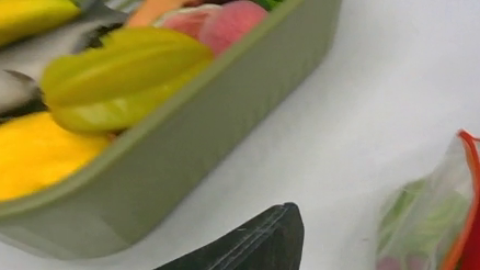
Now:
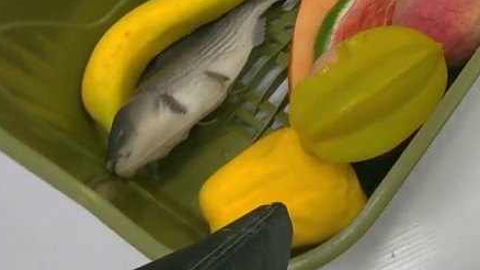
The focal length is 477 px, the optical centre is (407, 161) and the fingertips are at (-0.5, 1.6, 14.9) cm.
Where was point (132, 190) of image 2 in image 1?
out of view
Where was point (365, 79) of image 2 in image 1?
[115, 59]
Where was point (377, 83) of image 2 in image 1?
[123, 62]
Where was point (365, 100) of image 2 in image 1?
[106, 72]
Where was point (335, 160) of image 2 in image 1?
[80, 127]
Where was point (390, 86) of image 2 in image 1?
[136, 66]
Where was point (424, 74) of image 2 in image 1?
[180, 64]
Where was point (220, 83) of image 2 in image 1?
[23, 83]
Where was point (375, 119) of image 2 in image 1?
[122, 92]
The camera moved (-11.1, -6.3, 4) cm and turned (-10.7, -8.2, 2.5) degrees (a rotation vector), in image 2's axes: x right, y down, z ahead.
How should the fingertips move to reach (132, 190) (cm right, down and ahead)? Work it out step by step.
Match in image 1: out of view, so can't triangulate
Depth ≈ 30.2 cm
Right of the camera ≈ -17.6 cm
Down from the camera ≈ 1.8 cm
From the fingertips = (right, down, depth) - fingertips = (-17.6, 1.8, 30.2) - (-0.5, 1.6, 14.9) = (-17.1, 0.2, 15.3) cm
Between the fingers? no
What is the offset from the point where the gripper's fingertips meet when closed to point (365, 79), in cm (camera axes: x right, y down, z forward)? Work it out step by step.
Match in image 1: (115, 59)
Lens distortion: small
With the camera's turn undone = (115, 59) rotated by (10.7, 8.2, -2.5) degrees = (183, -16)
Shift in x = 183 - 365 = -182 px
Pixels from centre = 183 - 407 = -224 px
Depth = (focal length · move right - pixels from centre · move ahead) / shift = (477 · (-11.1) - (-224) · 4) / (-182) = (-5294.7 - (-896)) / (-182) = -4398.7 / (-182) = 24.2 cm
Right of the camera = (x - centre x) · depth / focal length = (365 - 407) · 24.2 / 477 = -2.1 cm
Down from the camera = (y - centre y) · depth / focal length = (79 - 161) · 24.2 / 477 = -4.2 cm
From the fingertips = (right, down, depth) - fingertips = (-2.1, -4.2, 24.2) - (-0.5, 1.6, 14.9) = (-1.6, -5.8, 9.3) cm
Between the fingers? no
